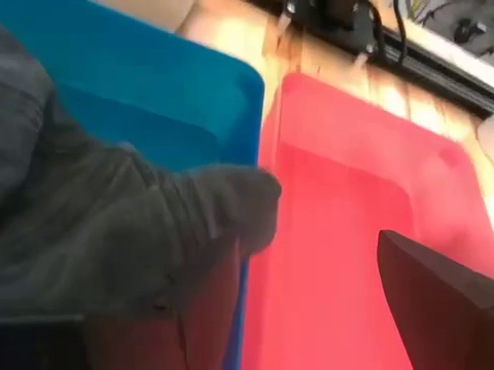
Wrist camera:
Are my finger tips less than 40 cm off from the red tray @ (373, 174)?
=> Yes.
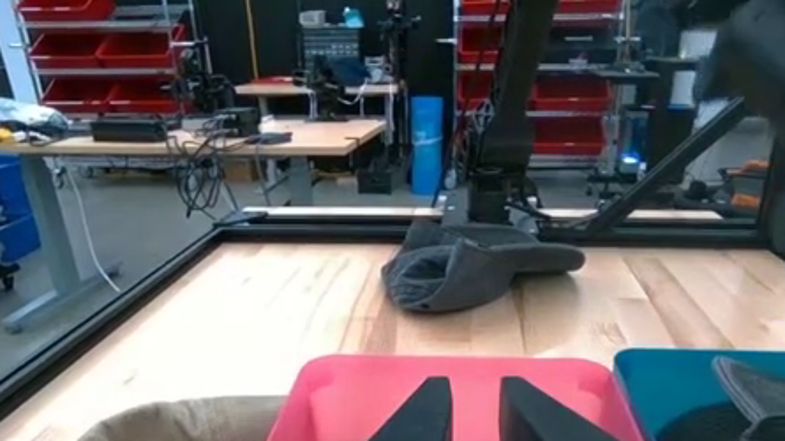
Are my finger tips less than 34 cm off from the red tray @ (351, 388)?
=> Yes.
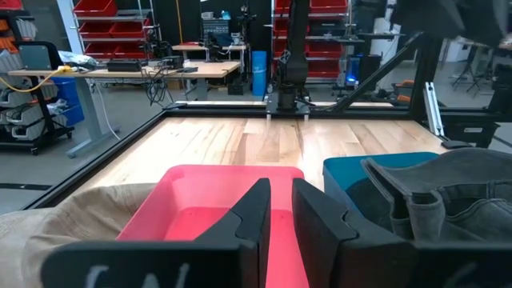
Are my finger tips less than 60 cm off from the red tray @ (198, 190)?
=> Yes.
